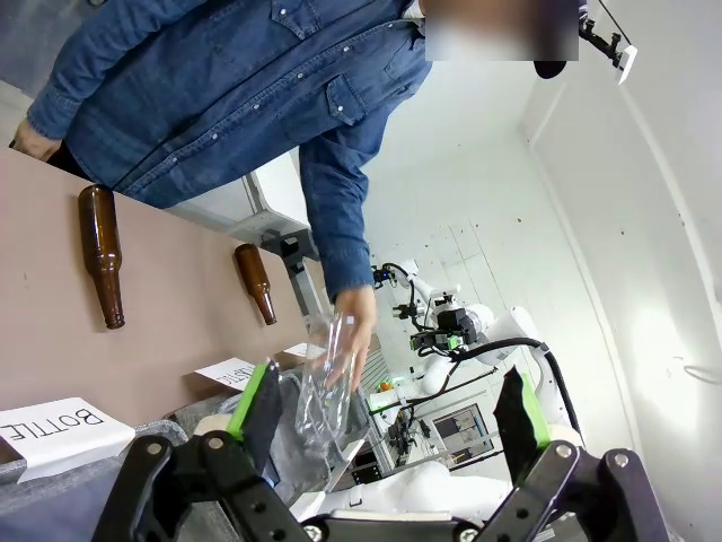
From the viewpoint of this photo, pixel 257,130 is 54.3 cm away.
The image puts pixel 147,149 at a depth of 51.3 cm.
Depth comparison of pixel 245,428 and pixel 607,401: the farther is pixel 607,401.
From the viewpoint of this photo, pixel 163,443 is 9.0 cm away.
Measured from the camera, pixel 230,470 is 8.7 cm away.
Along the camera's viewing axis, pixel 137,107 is 45.5 cm out.
